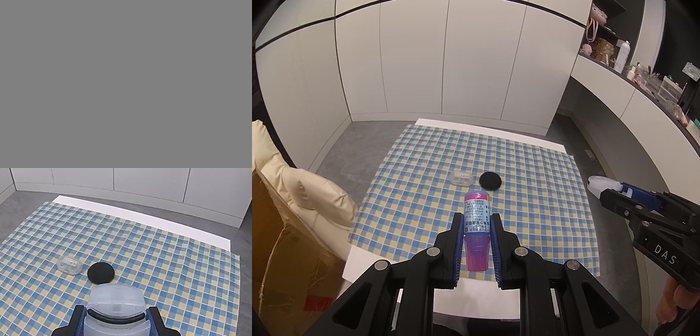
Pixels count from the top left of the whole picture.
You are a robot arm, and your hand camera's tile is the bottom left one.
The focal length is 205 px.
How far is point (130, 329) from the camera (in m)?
0.108
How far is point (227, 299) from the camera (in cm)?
38.0
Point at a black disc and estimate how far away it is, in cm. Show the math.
Location: (101, 272)
Edge pixels: (86, 275), (114, 271)
Span in the image = √((114 - 86)² + (275 - 271)²) = 28 px
True span ≈ 5.8 cm
Distance from the camera = focal length × true span / span in the image = 205 × 5.8 / 28 = 42.5 cm
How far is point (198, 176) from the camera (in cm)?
107.8
